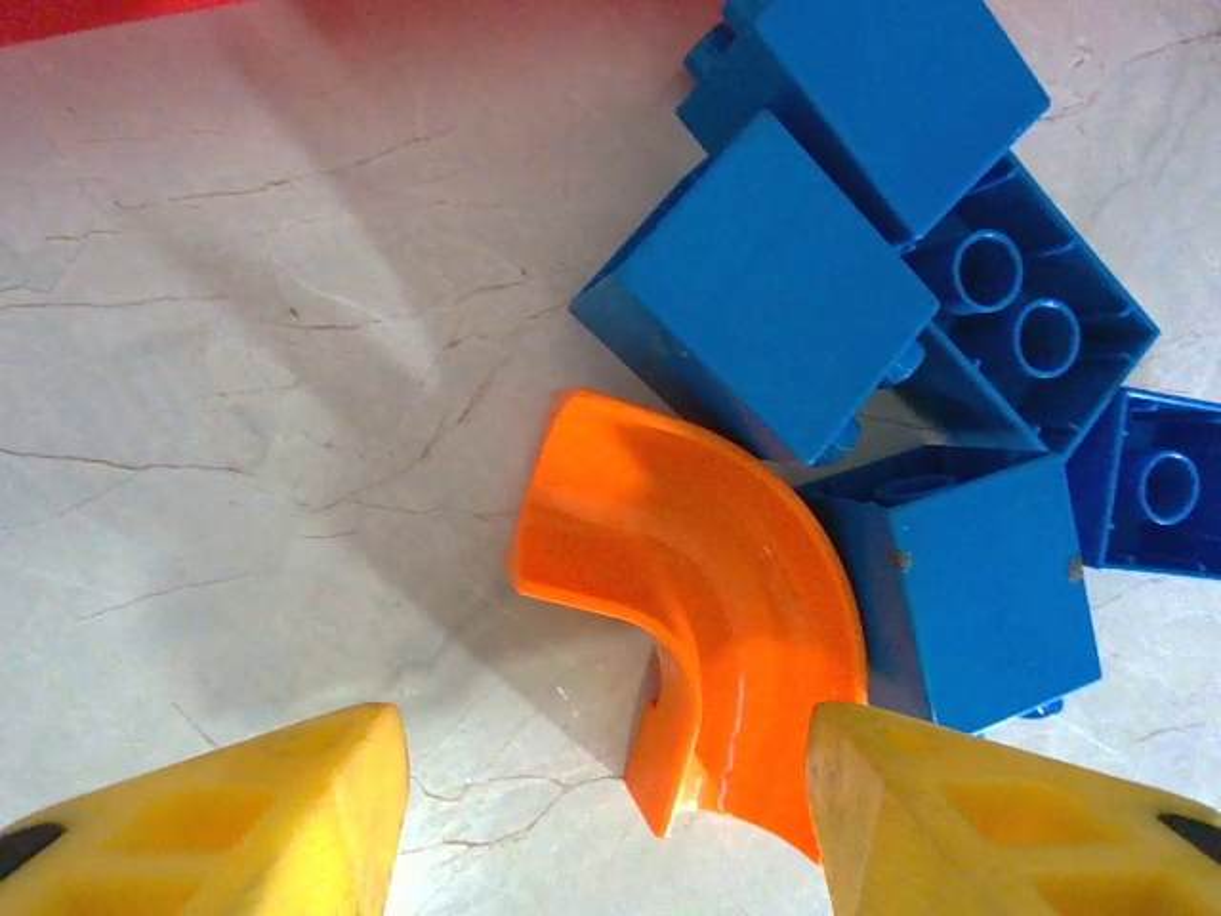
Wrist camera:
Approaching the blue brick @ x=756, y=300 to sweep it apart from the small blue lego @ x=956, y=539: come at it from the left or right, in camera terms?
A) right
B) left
A) right
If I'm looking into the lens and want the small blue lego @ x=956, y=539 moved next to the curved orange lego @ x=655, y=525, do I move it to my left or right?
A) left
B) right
B) right
